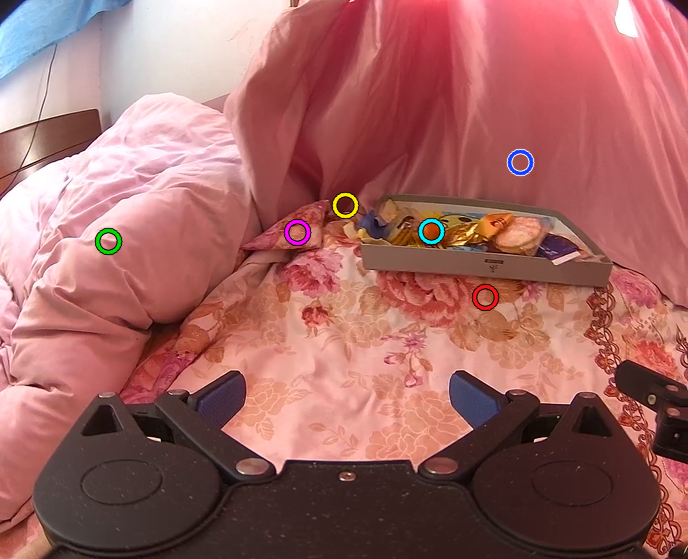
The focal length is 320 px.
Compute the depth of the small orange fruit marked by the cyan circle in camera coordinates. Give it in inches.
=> 16.4
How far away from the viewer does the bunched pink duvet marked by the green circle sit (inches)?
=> 11.0
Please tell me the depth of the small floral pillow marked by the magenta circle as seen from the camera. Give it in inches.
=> 18.7
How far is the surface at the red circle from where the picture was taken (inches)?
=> 15.6
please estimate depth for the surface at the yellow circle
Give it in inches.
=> 23.3
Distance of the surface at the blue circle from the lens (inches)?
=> 20.0
